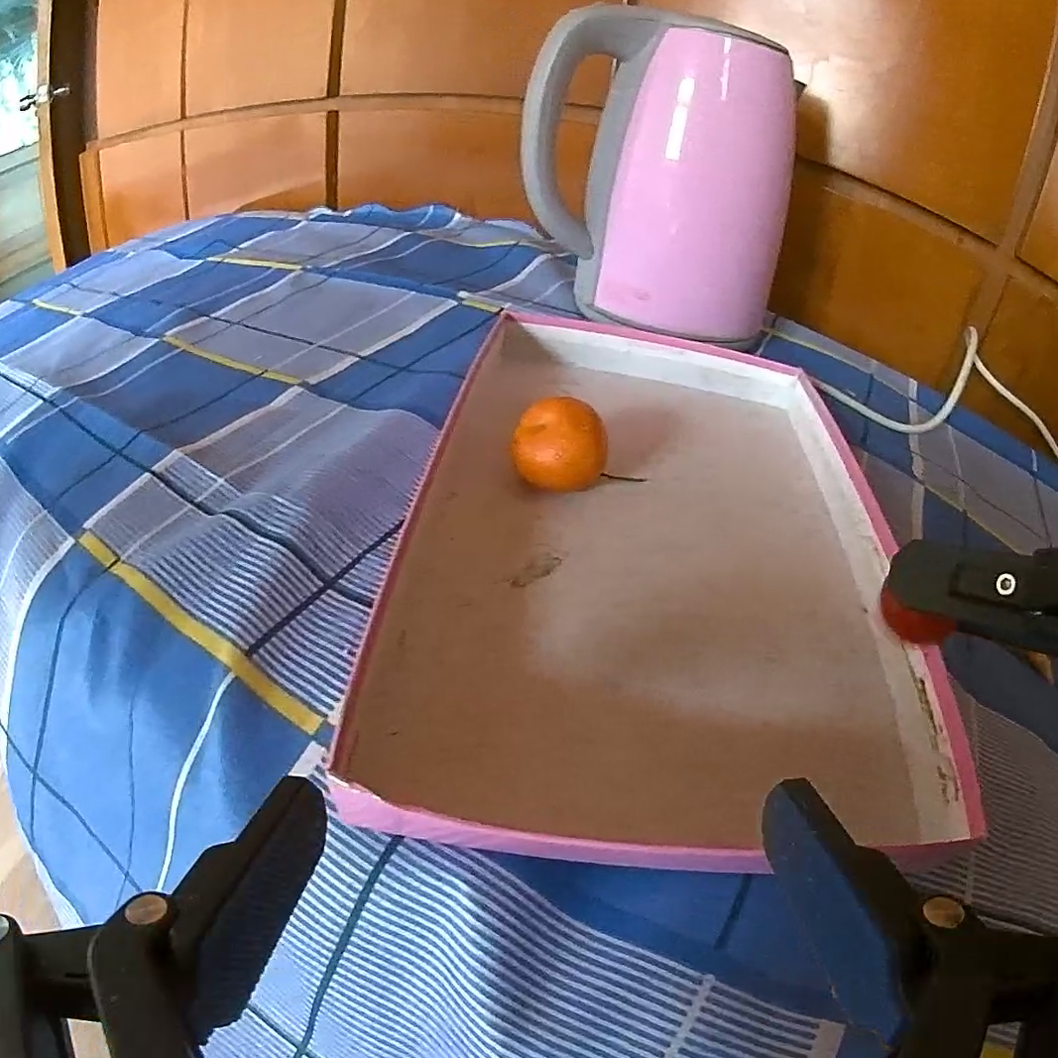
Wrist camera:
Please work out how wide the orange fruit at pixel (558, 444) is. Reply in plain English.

Looks like 4.0cm.

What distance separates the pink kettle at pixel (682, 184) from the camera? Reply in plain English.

The camera is 30.5cm from the pink kettle at pixel (682, 184).

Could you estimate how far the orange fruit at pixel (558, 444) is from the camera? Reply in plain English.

Roughly 23.7cm.

